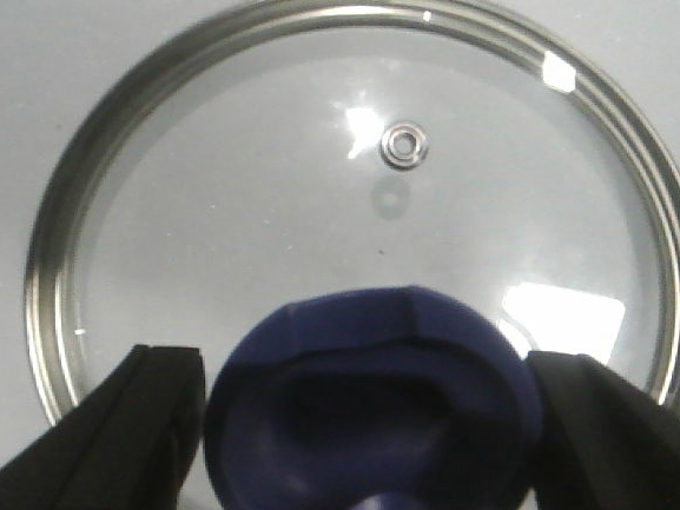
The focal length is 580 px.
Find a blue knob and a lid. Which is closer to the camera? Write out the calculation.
Blue knob: pixel (375, 415), depth ≈ 9.7 cm
Lid: pixel (223, 164), depth ≈ 14.8 cm
Compare the depths: 9.7 < 14.8
Answer: blue knob
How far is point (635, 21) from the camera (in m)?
0.142
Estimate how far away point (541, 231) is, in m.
0.154
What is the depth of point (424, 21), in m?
0.141
